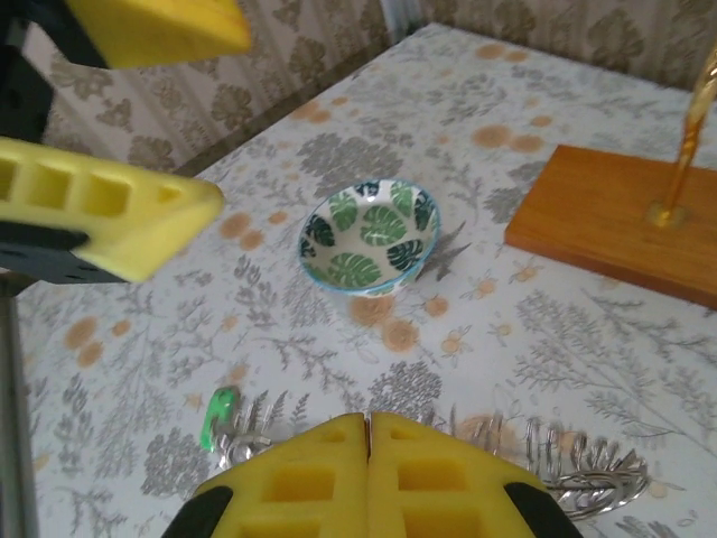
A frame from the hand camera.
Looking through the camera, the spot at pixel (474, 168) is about 45.3 cm away.
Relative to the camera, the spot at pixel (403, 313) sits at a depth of 37.1 cm.
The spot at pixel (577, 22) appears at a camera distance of 50.0 cm.
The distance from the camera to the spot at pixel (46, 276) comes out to 12.6 cm.
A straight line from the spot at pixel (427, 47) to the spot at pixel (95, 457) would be 64.2 cm long.
